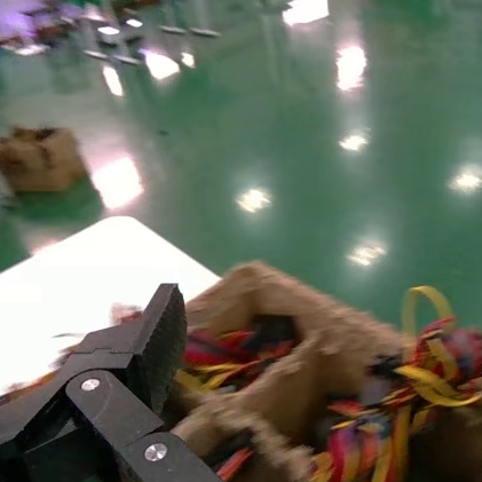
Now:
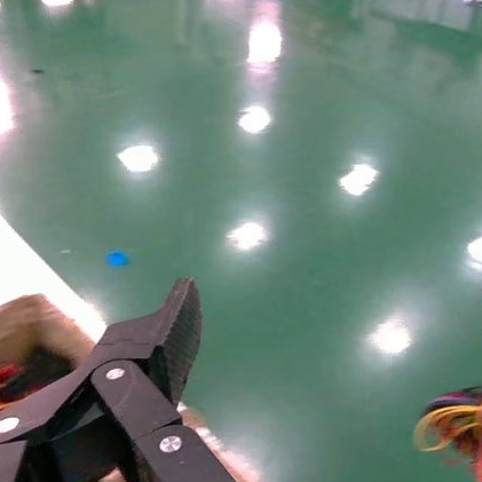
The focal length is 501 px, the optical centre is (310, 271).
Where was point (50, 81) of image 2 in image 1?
[174, 141]
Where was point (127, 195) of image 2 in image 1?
[252, 226]
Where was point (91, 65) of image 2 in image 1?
[202, 119]
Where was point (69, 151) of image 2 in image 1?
[198, 196]
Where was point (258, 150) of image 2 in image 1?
[368, 160]
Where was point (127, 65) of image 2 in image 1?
[233, 111]
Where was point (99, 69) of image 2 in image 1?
[209, 120]
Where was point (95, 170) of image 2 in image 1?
[224, 207]
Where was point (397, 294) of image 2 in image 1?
out of view
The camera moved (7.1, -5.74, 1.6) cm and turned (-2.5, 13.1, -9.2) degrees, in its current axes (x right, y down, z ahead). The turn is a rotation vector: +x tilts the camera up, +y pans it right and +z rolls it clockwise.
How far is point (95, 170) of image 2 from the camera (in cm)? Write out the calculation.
In image 1: (224, 207)
Lens distortion: small
Corrected for the turn = (224, 207) rotated by (2.5, -13.1, 9.2) degrees = (113, 156)
Disparity in x = 113 - 95 = 18 px
Pixels from centre = 113 - 310 = -197 px
Depth = (focal length * move right - pixels from centre * move ahead) / disparity = (501 * 7.1 - (-197) * 1.6) / 18 = (3557.1 - (-315.2)) / 18 = 3872.3 / 18 = 215.1 cm
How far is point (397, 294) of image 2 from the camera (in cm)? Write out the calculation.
In image 1: out of view, so can't triangulate
Depth by eye: about 184.7 cm
